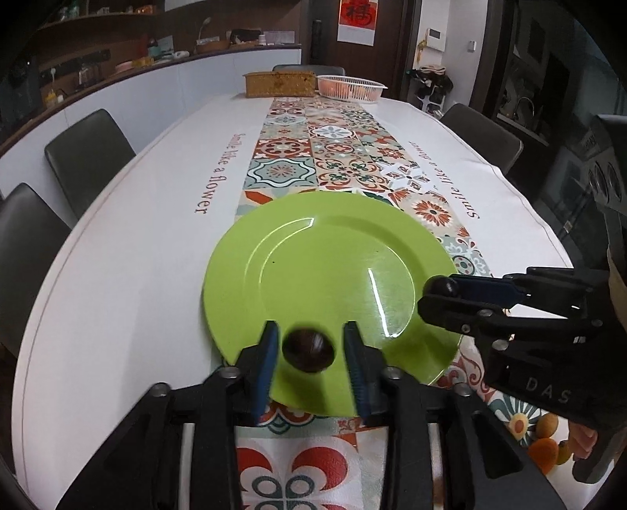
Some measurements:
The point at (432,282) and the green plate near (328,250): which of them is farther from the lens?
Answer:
Farther: the green plate near (328,250)
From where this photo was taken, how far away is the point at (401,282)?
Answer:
The camera is 20.3 centimetres from the point at (401,282).
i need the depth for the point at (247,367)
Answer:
The depth is 8.7 centimetres.
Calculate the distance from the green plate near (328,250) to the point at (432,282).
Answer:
10.6 centimetres
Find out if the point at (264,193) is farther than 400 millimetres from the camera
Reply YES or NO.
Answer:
NO
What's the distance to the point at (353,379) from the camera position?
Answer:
Close to 8.2 centimetres.
